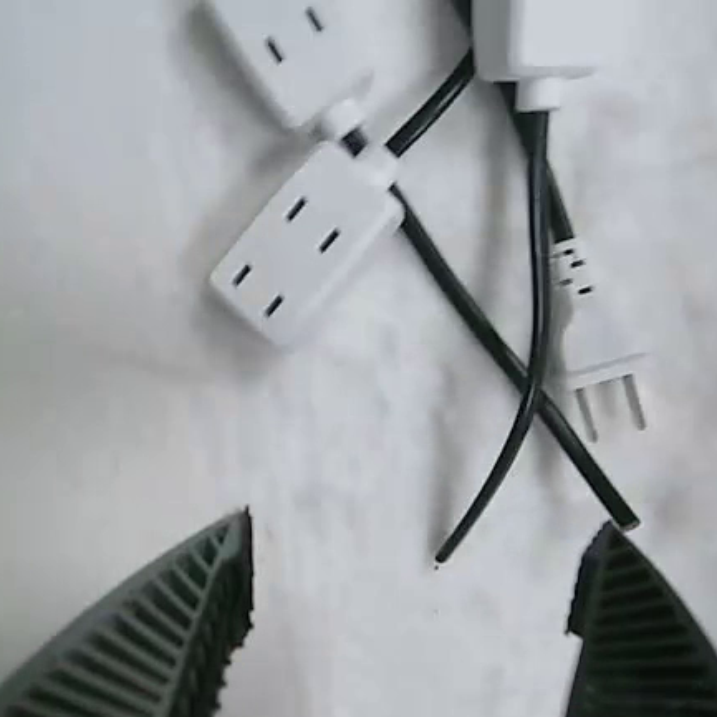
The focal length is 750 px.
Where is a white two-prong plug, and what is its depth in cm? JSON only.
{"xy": [598, 351], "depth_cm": 19.4}
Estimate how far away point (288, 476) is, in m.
0.222
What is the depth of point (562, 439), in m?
0.202
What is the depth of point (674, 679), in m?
0.087
